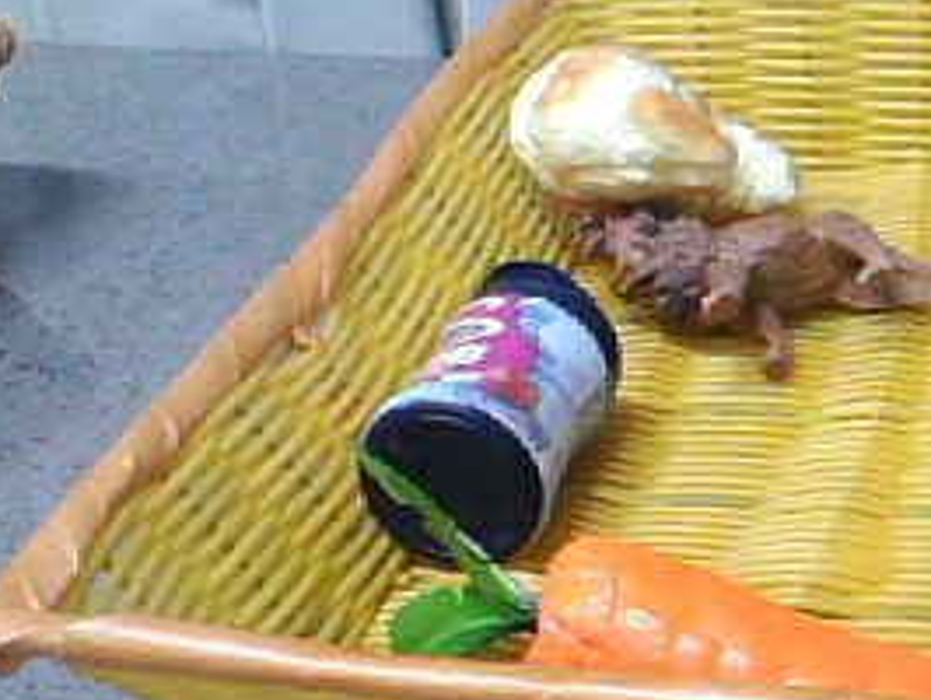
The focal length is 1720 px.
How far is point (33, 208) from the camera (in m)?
0.653
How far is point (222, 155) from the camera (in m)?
0.693
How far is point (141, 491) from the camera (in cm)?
36.2
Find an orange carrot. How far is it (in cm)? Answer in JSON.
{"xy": [628, 603], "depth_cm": 34.4}
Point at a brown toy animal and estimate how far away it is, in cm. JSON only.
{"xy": [705, 278], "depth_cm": 49.6}
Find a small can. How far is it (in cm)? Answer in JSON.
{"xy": [509, 393], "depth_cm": 40.8}
